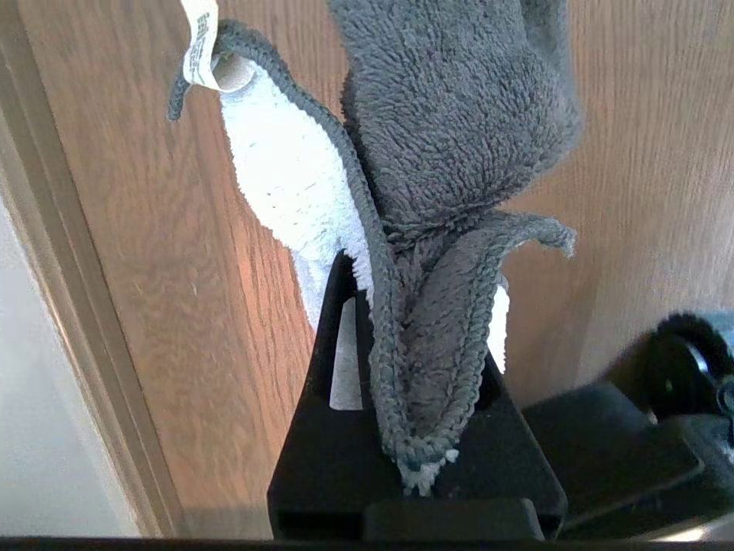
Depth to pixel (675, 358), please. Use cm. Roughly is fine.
48 centimeters.
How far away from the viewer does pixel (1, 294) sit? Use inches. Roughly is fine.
15 inches.
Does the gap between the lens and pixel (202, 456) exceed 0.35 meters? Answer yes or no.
Yes.
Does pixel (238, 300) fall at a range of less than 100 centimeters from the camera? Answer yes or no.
Yes.
